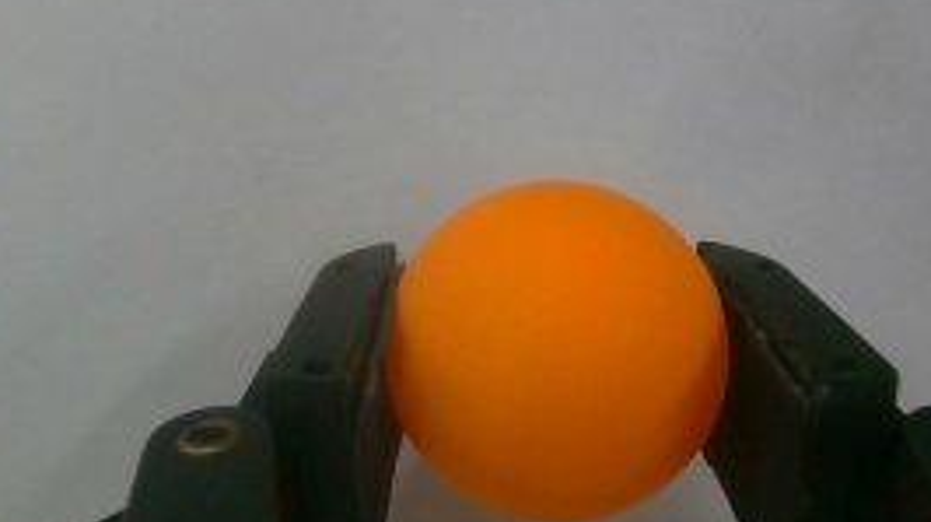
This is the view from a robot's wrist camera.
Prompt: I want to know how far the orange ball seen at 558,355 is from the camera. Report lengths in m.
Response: ~0.064 m

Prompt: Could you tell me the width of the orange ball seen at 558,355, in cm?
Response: ~3.2 cm

